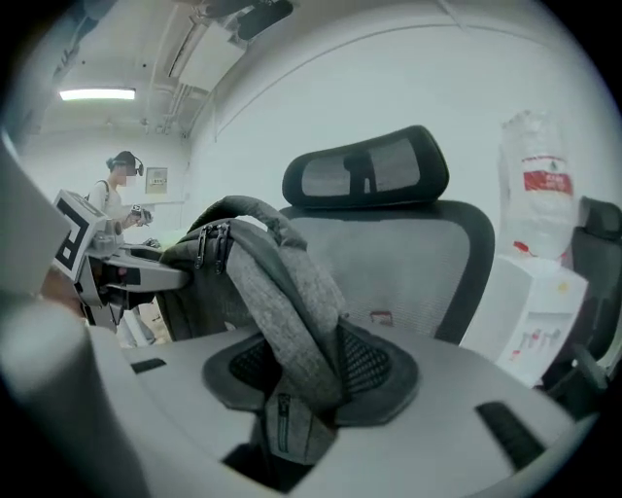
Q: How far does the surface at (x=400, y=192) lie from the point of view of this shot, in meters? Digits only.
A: 0.240
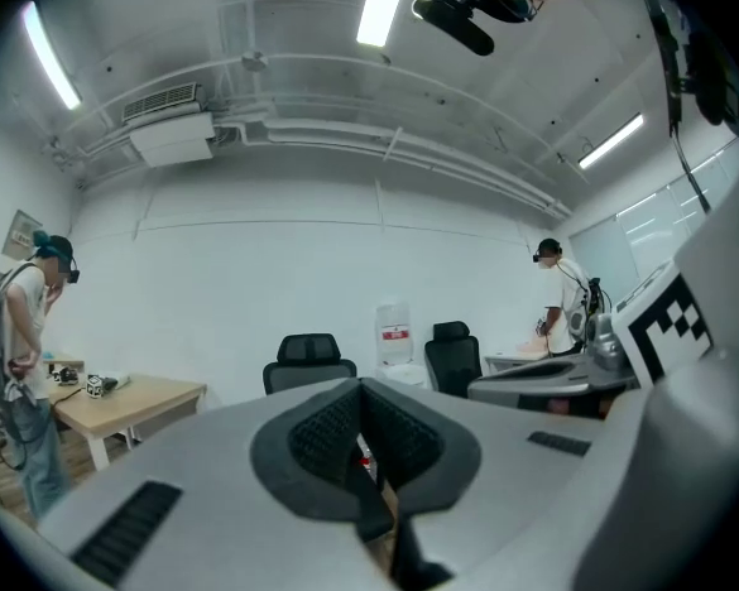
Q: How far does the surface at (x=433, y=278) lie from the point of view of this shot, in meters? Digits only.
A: 1.761
